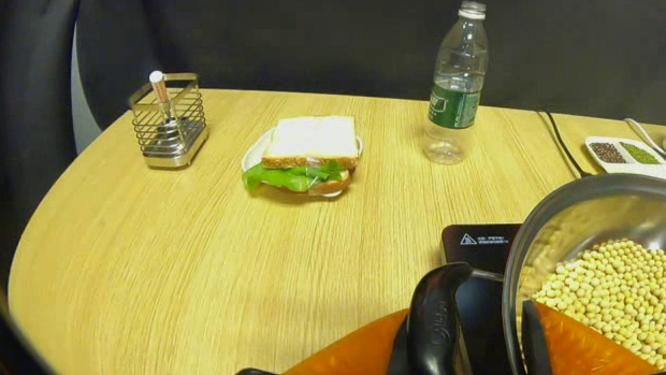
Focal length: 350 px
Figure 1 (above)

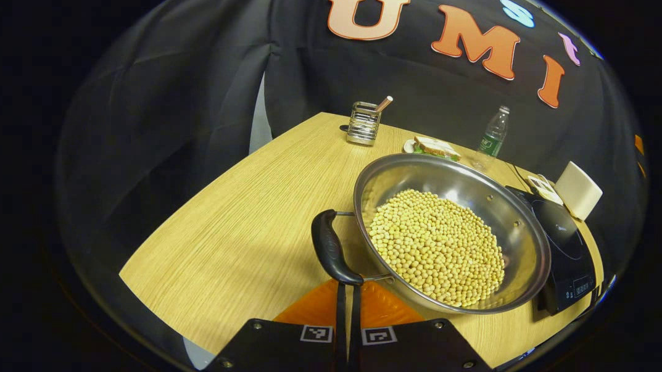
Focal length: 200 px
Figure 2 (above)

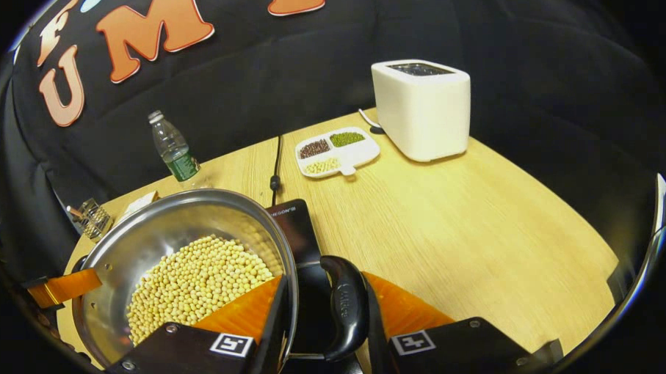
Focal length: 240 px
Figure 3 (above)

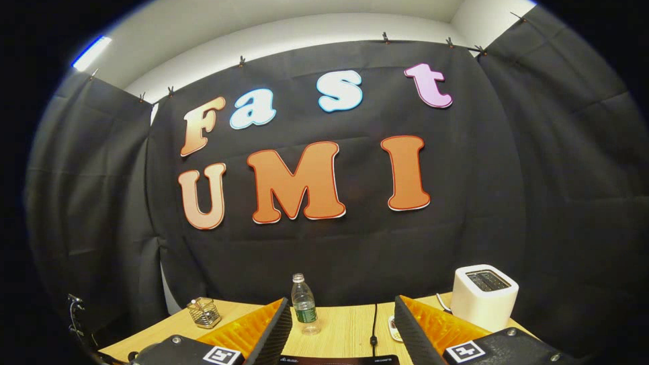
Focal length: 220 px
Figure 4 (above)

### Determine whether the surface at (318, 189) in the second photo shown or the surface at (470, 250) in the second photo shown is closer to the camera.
the surface at (470, 250) in the second photo shown

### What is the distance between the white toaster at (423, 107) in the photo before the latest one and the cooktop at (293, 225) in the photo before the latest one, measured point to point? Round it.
The distance is about 26 cm.

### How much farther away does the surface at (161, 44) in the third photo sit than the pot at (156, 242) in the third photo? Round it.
I'd say 17 cm.

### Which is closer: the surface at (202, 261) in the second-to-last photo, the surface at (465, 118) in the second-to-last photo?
Going with the surface at (202, 261) in the second-to-last photo.

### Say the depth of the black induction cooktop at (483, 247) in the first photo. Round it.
Estimated at 25 cm.

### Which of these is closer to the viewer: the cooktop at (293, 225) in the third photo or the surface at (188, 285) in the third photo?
That would be the surface at (188, 285) in the third photo.

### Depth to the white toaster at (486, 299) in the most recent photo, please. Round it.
Somewhere near 29 cm.

